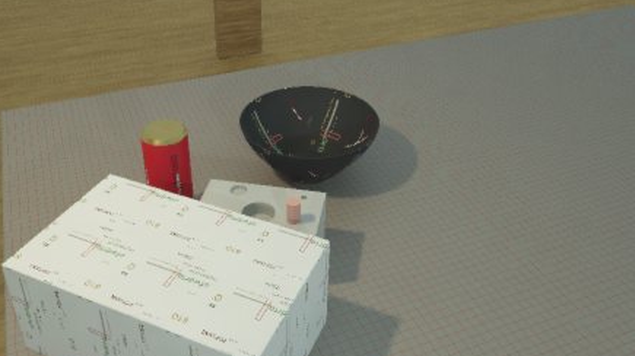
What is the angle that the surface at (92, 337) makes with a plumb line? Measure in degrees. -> 0
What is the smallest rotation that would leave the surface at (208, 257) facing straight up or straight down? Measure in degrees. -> 0
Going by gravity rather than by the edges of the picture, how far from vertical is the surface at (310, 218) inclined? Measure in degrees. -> 89
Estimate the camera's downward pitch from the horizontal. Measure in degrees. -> 36
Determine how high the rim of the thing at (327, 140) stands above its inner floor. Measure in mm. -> 76
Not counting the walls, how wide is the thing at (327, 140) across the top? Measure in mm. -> 183
